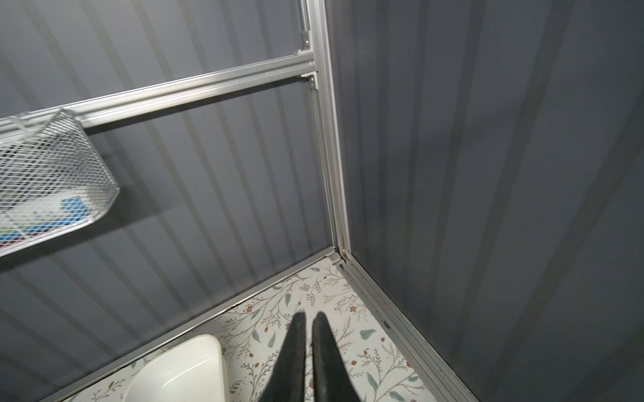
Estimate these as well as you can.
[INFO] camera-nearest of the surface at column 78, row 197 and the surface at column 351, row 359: the surface at column 78, row 197
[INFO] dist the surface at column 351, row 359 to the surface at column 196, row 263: 37 cm
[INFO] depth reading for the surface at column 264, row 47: 40 cm
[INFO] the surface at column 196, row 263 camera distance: 51 cm
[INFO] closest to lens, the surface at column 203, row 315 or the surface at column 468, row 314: the surface at column 468, row 314
